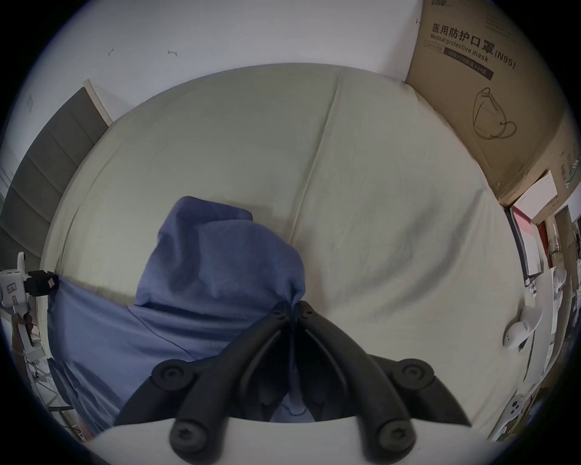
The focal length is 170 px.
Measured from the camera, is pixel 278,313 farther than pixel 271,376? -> Yes.
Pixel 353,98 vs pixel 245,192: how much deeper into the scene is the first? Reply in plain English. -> My estimate is 9.5 cm.
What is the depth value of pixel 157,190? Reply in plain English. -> I'd estimate 17.1 cm.
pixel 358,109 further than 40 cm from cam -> No.
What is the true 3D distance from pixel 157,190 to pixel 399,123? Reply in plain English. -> Roughly 38.5 cm.
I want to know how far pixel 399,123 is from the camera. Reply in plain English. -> 22.0 cm, roughly.
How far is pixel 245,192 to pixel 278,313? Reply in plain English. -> Around 11.7 cm, point to point.
